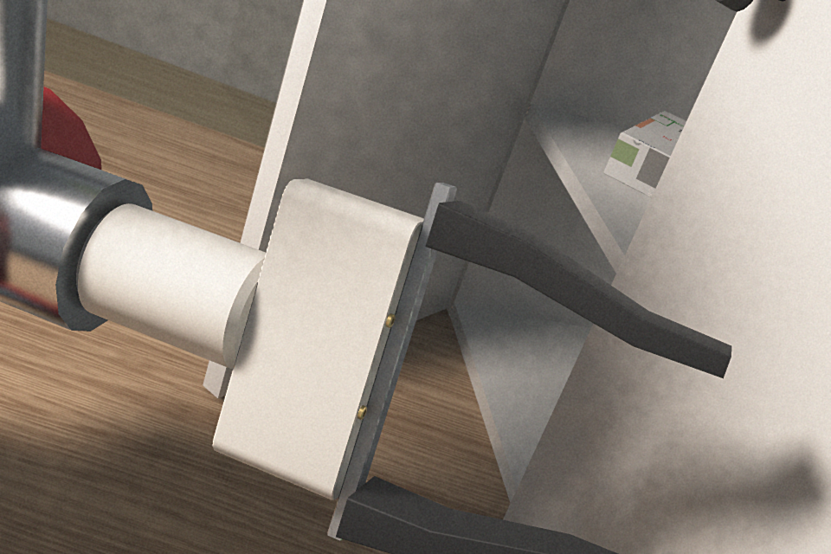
Q: Can you tell how far the surface at (x=579, y=323) is from the camera in cm? Just the number.
A: 85.2
Q: Let me know the depth of the surface at (x=419, y=5). Use cm. Just the number.
A: 59.6
Q: Can you tell if the surface at (x=620, y=277) is more than 90 cm away from the camera? (Y/N)
A: N
